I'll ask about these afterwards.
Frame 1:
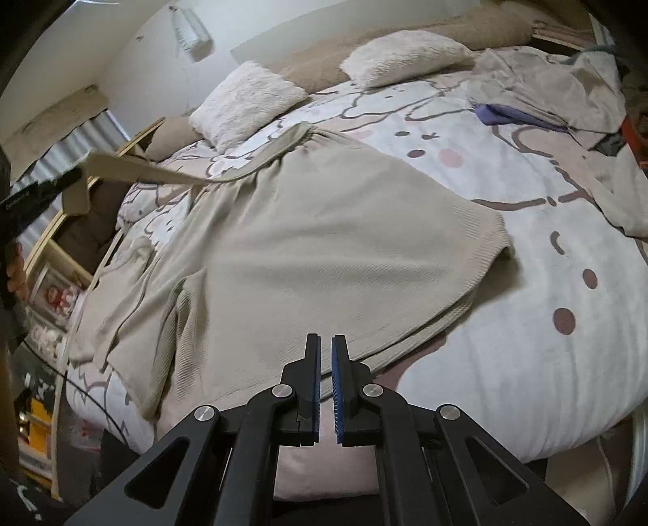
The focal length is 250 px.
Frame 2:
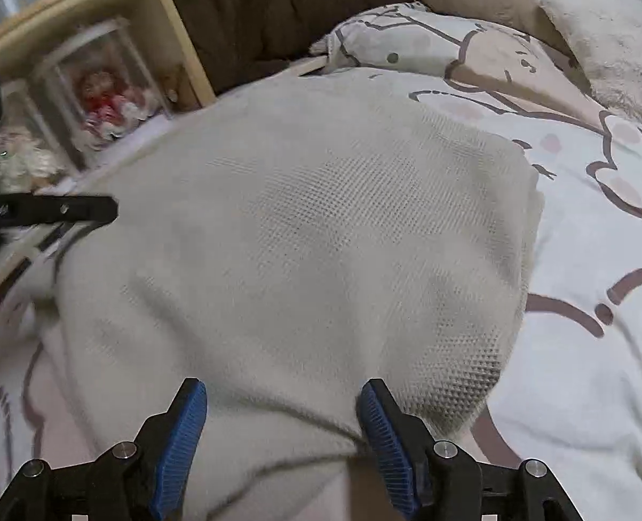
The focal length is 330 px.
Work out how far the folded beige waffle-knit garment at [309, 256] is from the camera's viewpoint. Its depth is about 0.131 m.
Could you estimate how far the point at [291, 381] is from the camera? Its depth is about 0.107 m.
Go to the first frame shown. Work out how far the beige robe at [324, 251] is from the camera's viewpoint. 0.230 m or so.
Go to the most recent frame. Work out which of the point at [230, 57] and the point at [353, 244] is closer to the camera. Looks like the point at [353, 244].
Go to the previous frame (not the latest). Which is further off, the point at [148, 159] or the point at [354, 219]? The point at [148, 159], it's more distant.
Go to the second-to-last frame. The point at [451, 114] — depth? The point at [451, 114] sits about 0.318 m away.
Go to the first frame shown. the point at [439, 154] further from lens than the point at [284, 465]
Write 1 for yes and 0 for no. 1
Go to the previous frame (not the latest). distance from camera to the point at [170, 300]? Close to 0.254 m.
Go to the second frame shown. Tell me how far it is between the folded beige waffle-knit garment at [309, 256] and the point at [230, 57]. 0.490 m or so.
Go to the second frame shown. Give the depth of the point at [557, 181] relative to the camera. It's 0.236 m away.
